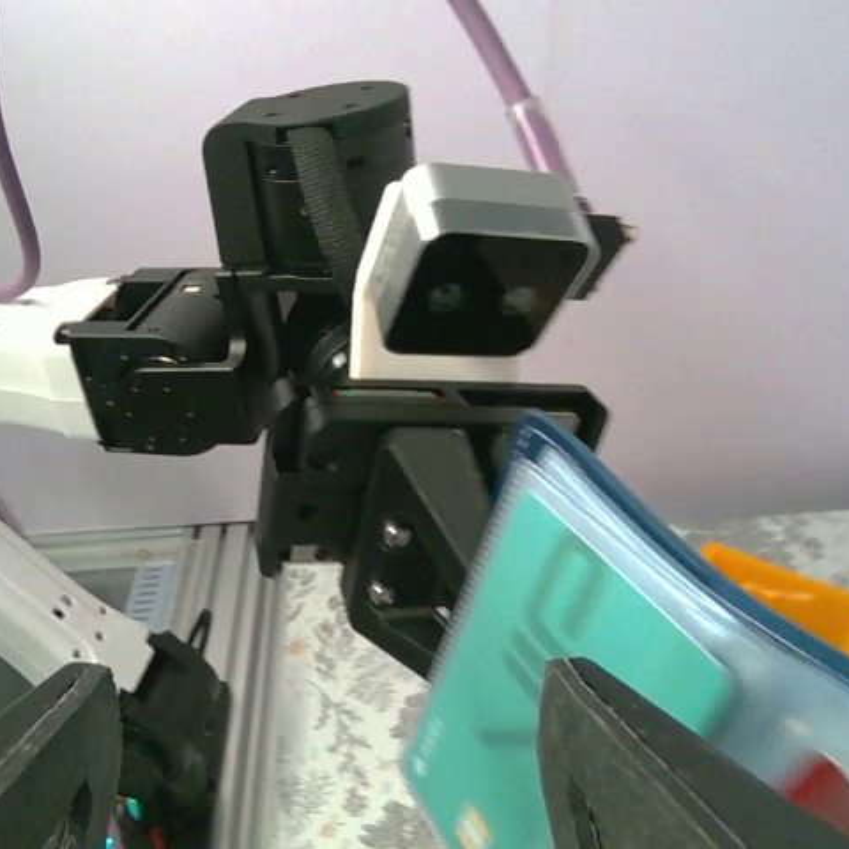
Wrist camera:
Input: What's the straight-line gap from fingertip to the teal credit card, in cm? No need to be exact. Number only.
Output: 7
